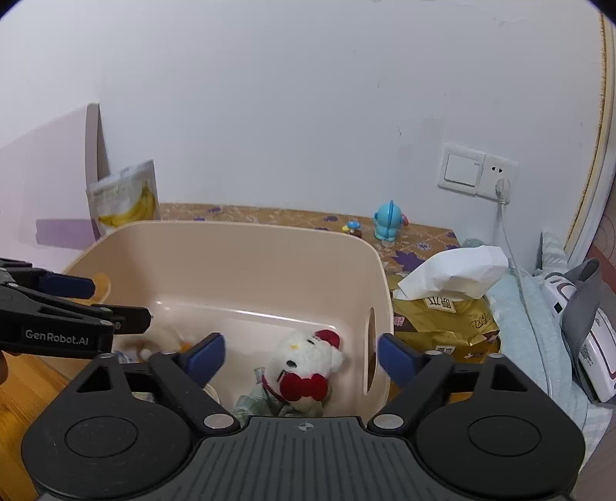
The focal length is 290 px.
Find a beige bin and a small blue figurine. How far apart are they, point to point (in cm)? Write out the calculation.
Beige bin: pixel (253, 284), depth ≈ 31.9 cm
Small blue figurine: pixel (390, 218), depth ≈ 46.0 cm
Offset across the image ≈ 22.4 cm
Depth offset = 46.0 - 31.9 = 14.1 cm
Distance = sqrt(offset across the image^2 + depth offset^2) = sqrt(22.4^2 + 14.1^2) = 26.5 cm
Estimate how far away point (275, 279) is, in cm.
30.9
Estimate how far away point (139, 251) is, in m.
0.308
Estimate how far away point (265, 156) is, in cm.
52.4
